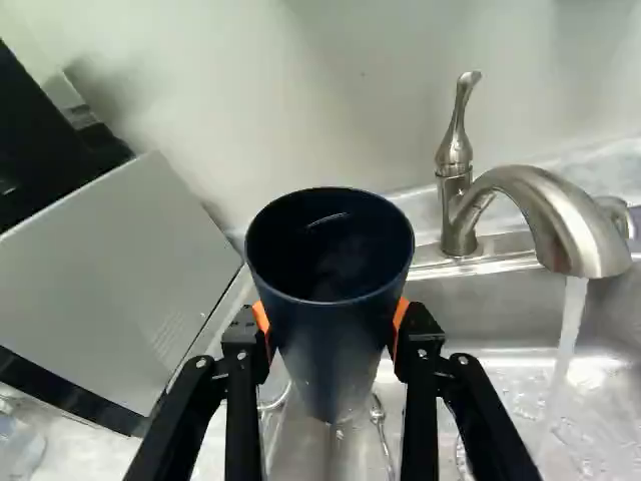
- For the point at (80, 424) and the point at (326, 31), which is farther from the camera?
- The point at (80, 424)
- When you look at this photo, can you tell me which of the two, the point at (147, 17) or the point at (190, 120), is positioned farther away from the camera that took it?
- The point at (190, 120)
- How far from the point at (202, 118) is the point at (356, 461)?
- 0.683 metres
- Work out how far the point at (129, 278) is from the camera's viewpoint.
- 0.364 metres
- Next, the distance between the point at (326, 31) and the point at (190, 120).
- 0.297 metres
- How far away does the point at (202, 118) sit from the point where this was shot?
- 0.456 metres
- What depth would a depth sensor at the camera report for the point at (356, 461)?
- 0.412 metres
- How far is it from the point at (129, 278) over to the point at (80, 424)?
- 0.324 metres
